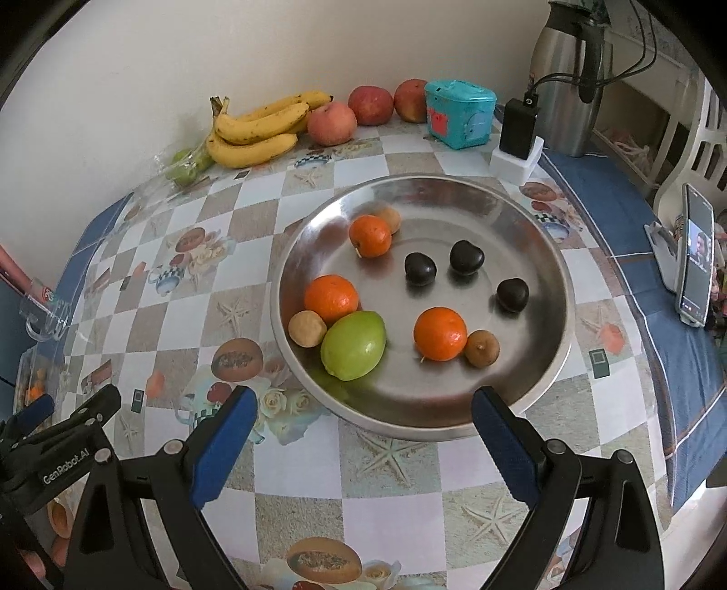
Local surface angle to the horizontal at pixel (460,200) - 54 degrees
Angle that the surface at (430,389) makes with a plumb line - 87 degrees
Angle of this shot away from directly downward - 32 degrees
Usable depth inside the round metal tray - 3.2 centimeters
